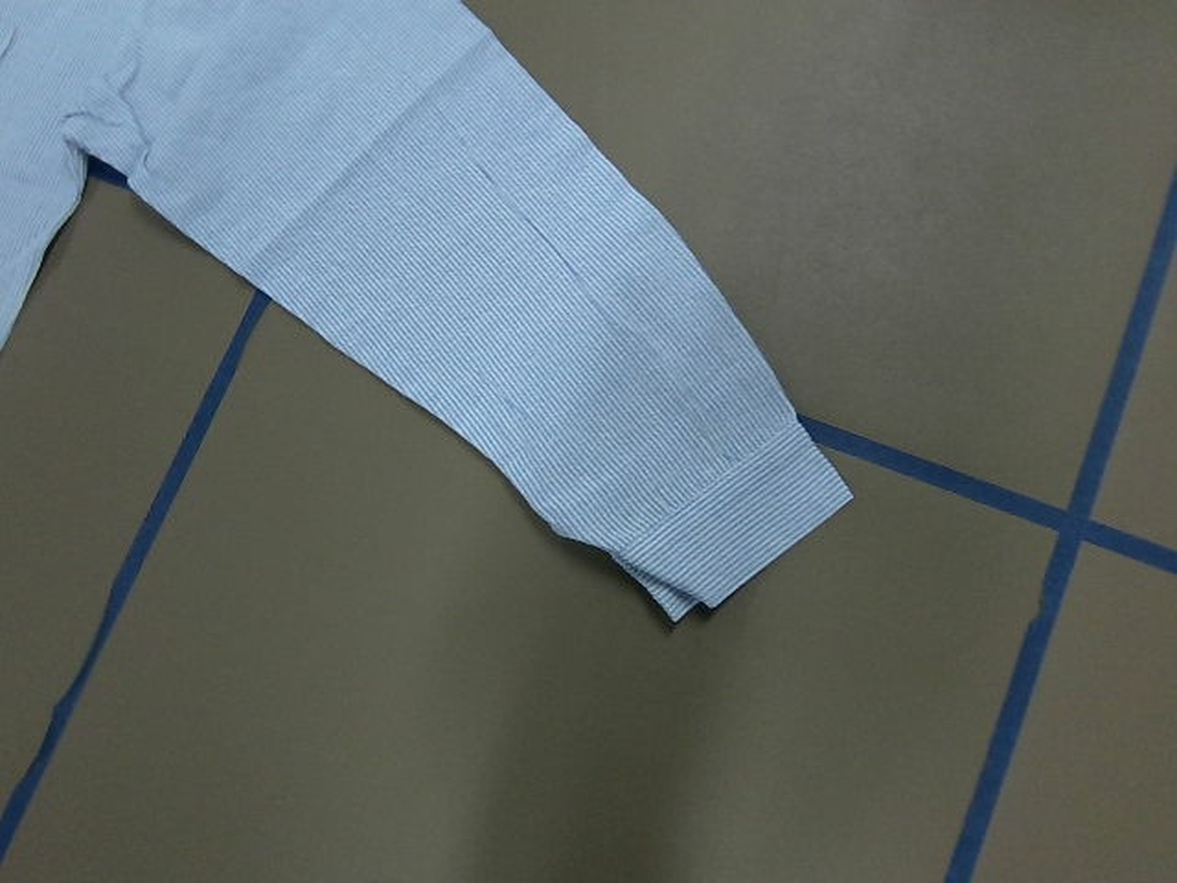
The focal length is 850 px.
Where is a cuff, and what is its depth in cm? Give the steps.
Location: (708, 547)
Edges: (650, 590), (825, 459)
Size in the image = sqrt((825 - 650)**2 + (590 - 459)**2) = 219 px
Real size ~ 10.0 cm
Distance from the camera = focal length * real size / size in the image = 850 * 10.0 / 219 = 38.8 cm
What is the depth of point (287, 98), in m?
0.453
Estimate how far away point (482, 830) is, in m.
0.376
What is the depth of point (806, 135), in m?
0.420
